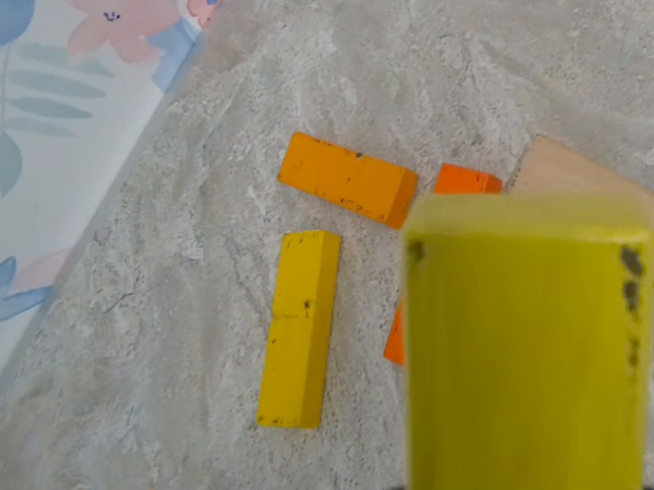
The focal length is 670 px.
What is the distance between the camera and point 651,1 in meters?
0.269

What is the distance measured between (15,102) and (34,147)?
34mm

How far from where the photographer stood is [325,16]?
418mm

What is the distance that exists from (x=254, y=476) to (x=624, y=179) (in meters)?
0.237

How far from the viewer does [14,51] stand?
1.604 ft

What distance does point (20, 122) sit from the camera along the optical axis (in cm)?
51.4

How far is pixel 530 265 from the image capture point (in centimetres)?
7.1

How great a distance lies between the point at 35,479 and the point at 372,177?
0.299 m

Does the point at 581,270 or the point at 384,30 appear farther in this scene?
the point at 384,30

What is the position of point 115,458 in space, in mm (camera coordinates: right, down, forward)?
(-111, 111, 462)

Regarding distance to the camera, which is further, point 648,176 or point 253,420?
point 253,420

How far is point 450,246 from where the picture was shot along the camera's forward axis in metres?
0.074

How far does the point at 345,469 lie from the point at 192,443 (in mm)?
108

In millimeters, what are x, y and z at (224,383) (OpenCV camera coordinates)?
(-48, 68, 412)

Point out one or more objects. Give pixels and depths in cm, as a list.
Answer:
- long yellow block (523, 359): 7.3 cm

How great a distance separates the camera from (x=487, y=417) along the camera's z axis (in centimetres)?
7.6

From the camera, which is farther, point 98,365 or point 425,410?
point 98,365

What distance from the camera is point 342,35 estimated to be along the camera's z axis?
40.5cm
